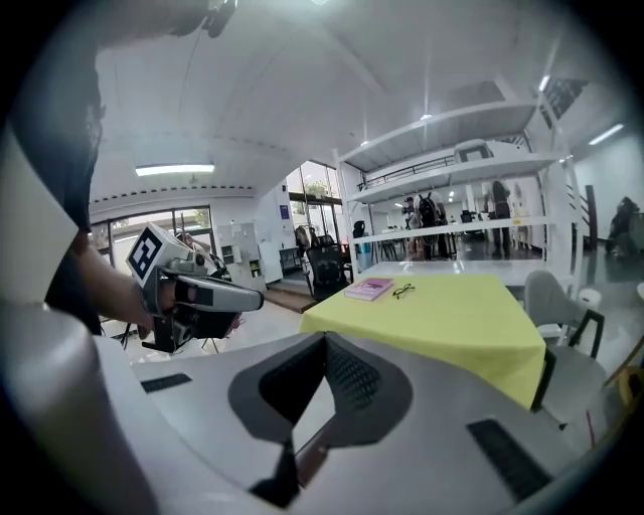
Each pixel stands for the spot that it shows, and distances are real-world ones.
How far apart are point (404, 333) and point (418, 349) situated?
0.061 metres

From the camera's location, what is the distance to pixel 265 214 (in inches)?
161.49

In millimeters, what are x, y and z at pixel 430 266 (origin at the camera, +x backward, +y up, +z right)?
(-1351, -71, 1058)

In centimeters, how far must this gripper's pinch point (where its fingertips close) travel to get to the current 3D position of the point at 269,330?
227.2

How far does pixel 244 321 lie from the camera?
7.578 ft

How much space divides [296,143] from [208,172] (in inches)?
72.64

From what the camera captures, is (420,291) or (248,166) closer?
(420,291)

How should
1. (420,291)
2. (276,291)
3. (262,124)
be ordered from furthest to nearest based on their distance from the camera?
(276,291), (262,124), (420,291)

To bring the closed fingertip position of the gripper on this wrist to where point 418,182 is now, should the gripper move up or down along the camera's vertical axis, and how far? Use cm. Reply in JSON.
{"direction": "up", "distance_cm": 68.9}

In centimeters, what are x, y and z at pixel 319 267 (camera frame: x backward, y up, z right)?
(-209.6, -11.3, -7.6)

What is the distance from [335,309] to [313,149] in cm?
280.7

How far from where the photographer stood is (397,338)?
1.254 feet

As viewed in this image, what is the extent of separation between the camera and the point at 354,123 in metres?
1.878

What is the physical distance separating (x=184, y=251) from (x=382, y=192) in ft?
4.810

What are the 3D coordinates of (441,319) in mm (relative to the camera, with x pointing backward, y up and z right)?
(-391, -190, 365)

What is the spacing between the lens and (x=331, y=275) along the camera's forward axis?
2.119 m

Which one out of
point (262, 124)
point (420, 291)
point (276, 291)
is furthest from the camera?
point (276, 291)

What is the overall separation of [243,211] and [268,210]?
2.436 feet

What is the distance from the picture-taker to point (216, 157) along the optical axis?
201.8 cm

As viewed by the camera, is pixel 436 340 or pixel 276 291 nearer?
pixel 436 340

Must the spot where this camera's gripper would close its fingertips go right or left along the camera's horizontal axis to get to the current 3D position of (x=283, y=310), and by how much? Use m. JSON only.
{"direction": "left", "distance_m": 0.738}

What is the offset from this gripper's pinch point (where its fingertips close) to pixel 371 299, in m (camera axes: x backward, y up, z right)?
(-0.520, -0.121, 0.208)

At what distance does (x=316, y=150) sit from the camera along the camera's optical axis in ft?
7.732

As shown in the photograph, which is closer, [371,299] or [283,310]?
[371,299]

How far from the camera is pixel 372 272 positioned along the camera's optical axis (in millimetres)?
1534

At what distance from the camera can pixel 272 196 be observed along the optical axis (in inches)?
168.16

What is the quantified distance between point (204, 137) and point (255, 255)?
2639 mm
